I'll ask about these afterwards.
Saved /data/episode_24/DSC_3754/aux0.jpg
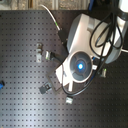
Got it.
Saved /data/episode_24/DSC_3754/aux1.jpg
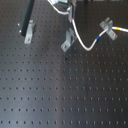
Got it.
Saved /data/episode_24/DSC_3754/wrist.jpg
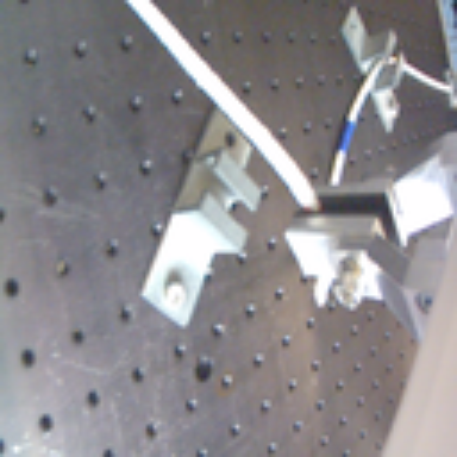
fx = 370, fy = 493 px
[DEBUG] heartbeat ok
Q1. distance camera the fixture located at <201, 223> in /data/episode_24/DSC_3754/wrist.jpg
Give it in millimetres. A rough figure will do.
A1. 177 mm

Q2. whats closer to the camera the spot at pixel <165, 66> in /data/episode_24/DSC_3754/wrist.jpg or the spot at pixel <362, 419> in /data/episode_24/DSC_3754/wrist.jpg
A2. the spot at pixel <165, 66> in /data/episode_24/DSC_3754/wrist.jpg

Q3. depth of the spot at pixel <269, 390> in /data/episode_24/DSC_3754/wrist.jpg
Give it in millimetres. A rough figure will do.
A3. 226 mm

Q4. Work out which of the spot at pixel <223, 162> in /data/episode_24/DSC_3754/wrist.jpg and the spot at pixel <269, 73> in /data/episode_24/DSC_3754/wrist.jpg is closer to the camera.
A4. the spot at pixel <223, 162> in /data/episode_24/DSC_3754/wrist.jpg

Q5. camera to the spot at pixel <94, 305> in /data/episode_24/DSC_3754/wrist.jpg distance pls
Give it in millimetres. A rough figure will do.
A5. 165 mm

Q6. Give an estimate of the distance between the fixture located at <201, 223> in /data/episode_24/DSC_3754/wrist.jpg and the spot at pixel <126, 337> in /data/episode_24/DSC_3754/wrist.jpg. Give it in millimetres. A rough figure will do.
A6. 55 mm

